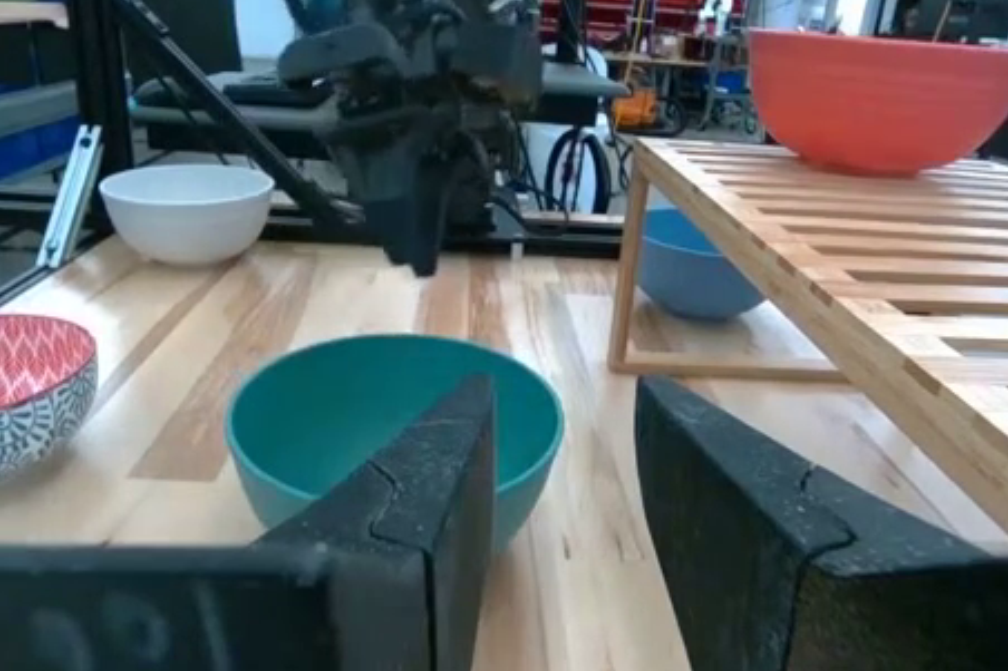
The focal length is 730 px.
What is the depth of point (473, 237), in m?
0.748
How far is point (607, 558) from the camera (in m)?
0.347
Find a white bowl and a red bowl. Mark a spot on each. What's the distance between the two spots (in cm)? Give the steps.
White bowl: pixel (186, 208), depth ≈ 61.5 cm
Red bowl: pixel (884, 108), depth ≈ 34.9 cm
Offset across the image ≈ 45.6 cm
Depth offset = 61.5 − 34.9 = 26.6 cm
Distance = √(offset across the image² + depth offset²) = √(45.6² + 26.6²) = 52.8 cm
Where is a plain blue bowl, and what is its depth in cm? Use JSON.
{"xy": [340, 395], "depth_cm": 37.5}
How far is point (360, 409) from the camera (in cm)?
37.9
